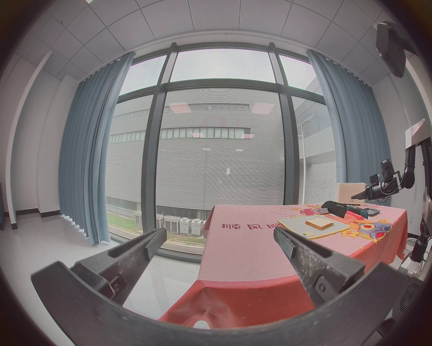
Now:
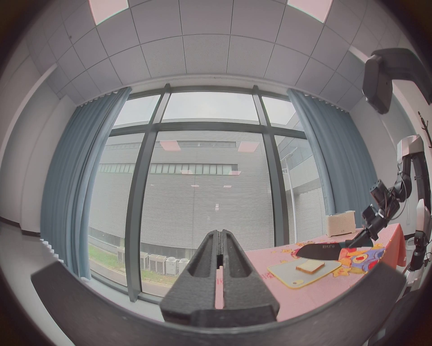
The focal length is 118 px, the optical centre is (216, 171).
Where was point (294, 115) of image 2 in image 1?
[314, 79]
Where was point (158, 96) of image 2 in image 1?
[165, 56]
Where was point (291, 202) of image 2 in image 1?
[303, 172]
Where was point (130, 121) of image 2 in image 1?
[136, 87]
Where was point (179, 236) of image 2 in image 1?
[192, 198]
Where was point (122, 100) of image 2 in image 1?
[126, 65]
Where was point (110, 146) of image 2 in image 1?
[118, 117]
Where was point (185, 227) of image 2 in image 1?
[198, 189]
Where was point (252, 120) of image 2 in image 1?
[268, 79]
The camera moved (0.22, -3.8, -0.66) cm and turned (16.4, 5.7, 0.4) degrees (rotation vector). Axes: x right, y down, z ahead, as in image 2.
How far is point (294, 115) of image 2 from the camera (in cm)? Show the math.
Match in image 1: (314, 79)
Lens distortion: too large to triangulate
Estimated depth ≈ 155.0 cm
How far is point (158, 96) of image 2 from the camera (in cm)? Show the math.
Match in image 1: (165, 56)
Lens distortion: too large to triangulate
Estimated depth ≈ 150.5 cm
